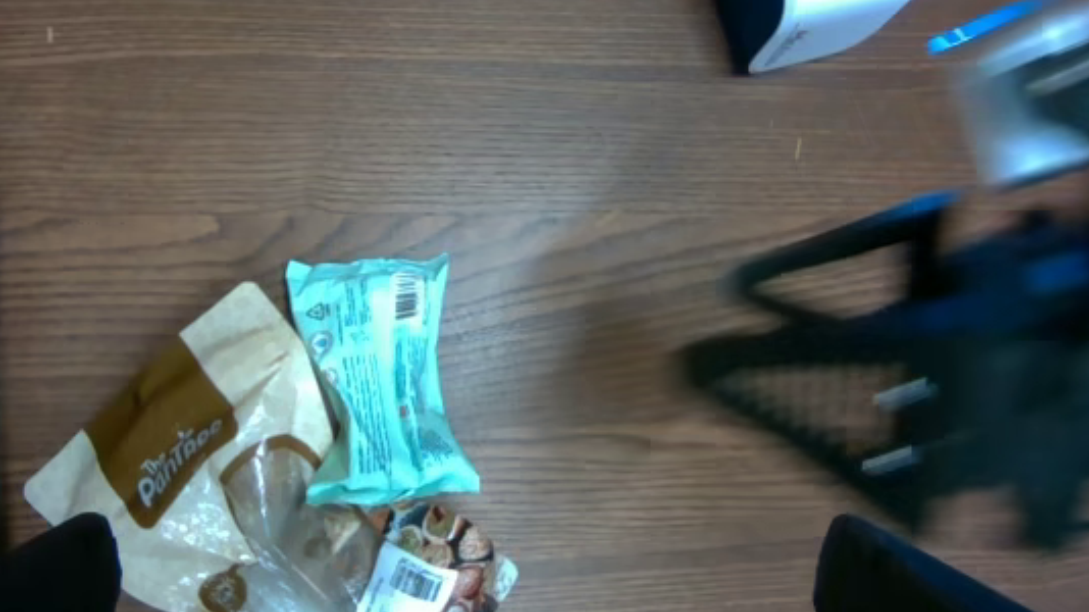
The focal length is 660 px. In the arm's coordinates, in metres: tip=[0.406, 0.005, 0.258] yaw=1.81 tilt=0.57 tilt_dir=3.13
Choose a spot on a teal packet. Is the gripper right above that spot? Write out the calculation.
Teal packet: pixel (366, 304)
Spot straight below the gripper: (378, 432)
Error right in the picture ≈ -0.007 m
Error up in the picture ≈ 0.063 m
Picture right, in the arm's axes = (cos(yaw), sin(yaw)) = (cos(1.81), sin(1.81)) = (-0.237, 0.972)
Picture up, in the arm's axes = (-sin(yaw), cos(yaw)) = (-0.972, -0.237)
Move = error right × picture right + error up × picture up = -0.007 × (-0.237, 0.972) + 0.063 × (-0.972, -0.237) = (-0.060, -0.022) m
Goal = tip + move = (0.406, 0.005) + (-0.060, -0.022) = (0.346, -0.017) m
Length of the move = √((-0.060)² + (-0.022)²) = 0.064 m
Lined up (within 0.02 m)? 0.064 ≥ 0.02, so no
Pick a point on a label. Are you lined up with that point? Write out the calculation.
Label: pixel (406, 594)
Spot straight below the gripper: (378, 432)
Error right in the picture ≈ 0.014 m
Error up in the picture ≈ -0.074 m
Picture right, in the arm's axes = (cos(yaw), sin(yaw)) = (cos(1.81), sin(1.81)) = (-0.237, 0.972)
Picture up, in the arm's axes = (-sin(yaw), cos(yaw)) = (-0.972, -0.237)
Move = error right × picture right + error up × picture up = 0.014 × (-0.237, 0.972) + (-0.074) × (-0.972, -0.237) = (0.069, 0.031) m
Goal = tip + move = (0.406, 0.005) + (0.069, 0.031) = (0.475, 0.036) m
Length of the move = √(0.069² + 0.031²) = 0.076 m
Lined up (within 0.02 m)? 0.076 ≥ 0.02, so no
